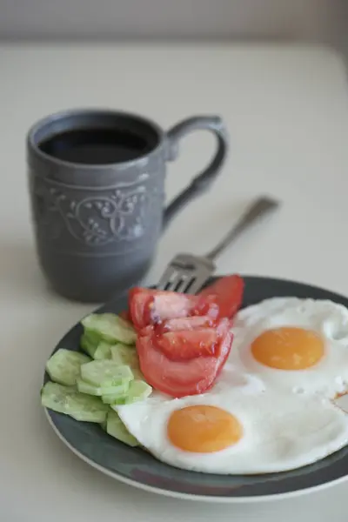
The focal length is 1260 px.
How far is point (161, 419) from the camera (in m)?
0.70
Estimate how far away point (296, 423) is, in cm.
69.6
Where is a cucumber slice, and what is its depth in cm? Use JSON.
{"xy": [73, 403], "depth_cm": 70.4}
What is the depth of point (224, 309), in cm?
78.8
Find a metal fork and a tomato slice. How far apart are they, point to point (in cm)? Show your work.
Metal fork: at (204, 265), depth ≈ 84.2 cm
Tomato slice: at (185, 369), depth ≈ 72.3 cm
Offset in the image plane ≈ 6.1 cm
Depth offset = 84.2 - 72.3 = 11.9 cm
Straight-line distance = √(offset in the image plane² + depth offset²) = √(6.1² + 11.9²) = 13.4 cm
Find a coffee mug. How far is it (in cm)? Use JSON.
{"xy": [105, 195], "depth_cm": 79.0}
